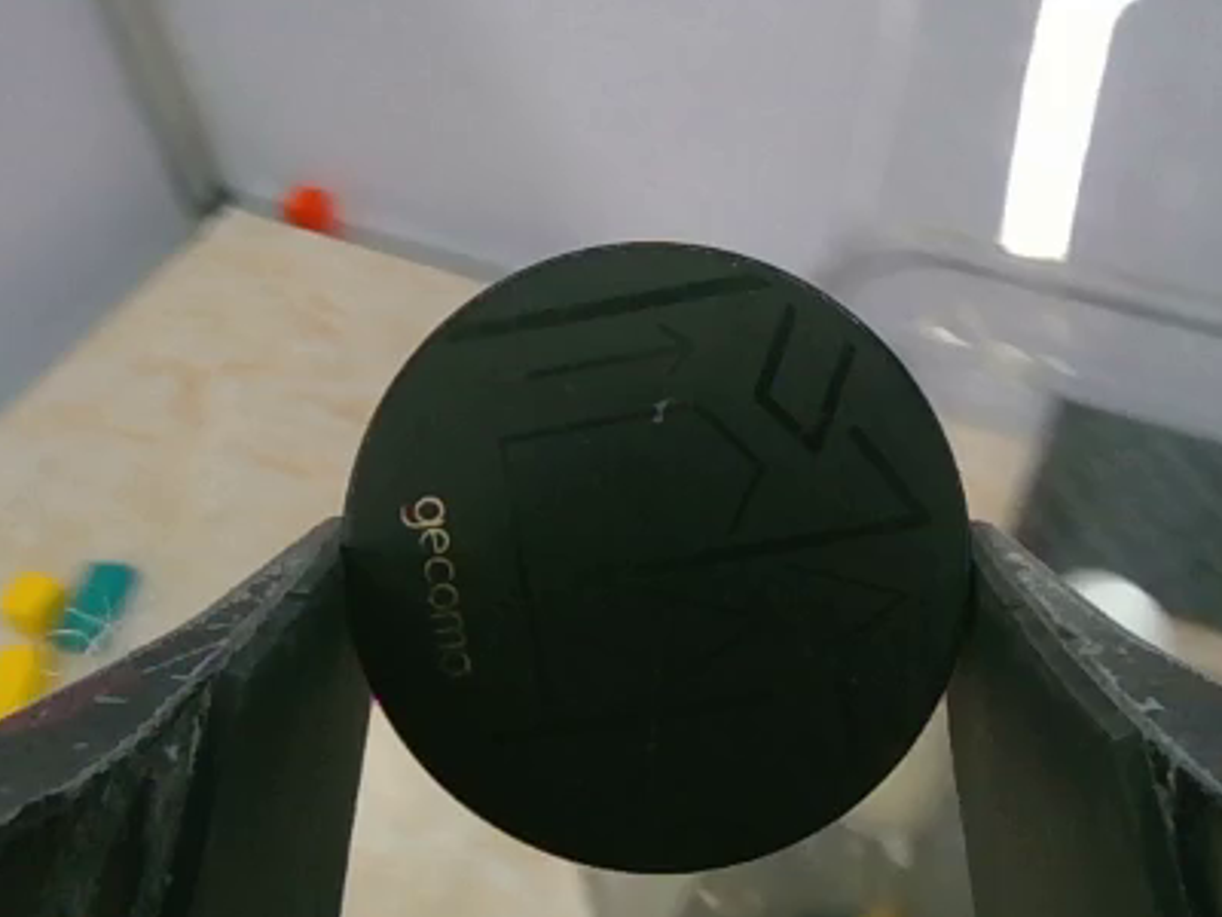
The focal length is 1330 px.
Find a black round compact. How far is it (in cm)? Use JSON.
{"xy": [658, 518], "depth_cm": 12.9}
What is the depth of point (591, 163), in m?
0.824
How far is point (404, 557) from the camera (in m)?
0.129
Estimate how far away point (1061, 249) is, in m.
0.664
